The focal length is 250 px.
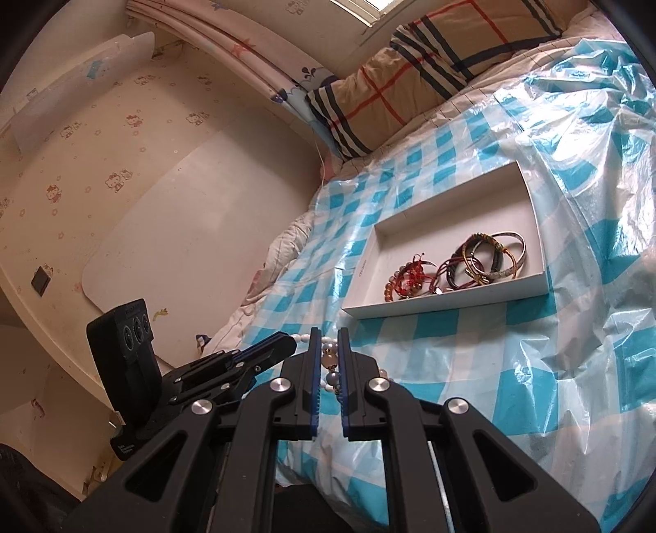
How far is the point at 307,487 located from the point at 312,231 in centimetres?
80.6

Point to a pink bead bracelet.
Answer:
[330,361]

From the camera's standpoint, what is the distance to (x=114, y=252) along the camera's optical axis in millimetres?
688

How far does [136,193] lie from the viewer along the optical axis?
0.771 m

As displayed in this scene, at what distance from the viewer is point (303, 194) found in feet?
4.100

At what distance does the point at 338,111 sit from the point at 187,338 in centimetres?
108.5

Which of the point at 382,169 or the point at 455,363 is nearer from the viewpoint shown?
the point at 455,363

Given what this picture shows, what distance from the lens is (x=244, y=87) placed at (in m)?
1.143

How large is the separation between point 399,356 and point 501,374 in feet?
0.425

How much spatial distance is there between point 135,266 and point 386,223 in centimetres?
87.3

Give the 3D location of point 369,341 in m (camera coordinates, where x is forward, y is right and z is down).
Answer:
(0.336, 0.054, 0.092)

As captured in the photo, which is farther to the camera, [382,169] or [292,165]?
[292,165]

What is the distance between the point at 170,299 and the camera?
789 mm

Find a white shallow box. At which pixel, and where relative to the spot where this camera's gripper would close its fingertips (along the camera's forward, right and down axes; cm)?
(525, 198), offset (11.0, 24.8, -13.4)

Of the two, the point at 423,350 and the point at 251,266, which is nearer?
the point at 423,350

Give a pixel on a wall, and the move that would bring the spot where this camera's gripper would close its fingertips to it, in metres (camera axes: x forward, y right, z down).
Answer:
(122,184), offset (0.608, -0.866, -0.414)

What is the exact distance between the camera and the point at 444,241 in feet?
1.101

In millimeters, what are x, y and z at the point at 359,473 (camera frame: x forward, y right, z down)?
(172, 26, 177)

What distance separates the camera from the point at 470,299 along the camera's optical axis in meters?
0.231

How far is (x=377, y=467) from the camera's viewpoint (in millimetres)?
172
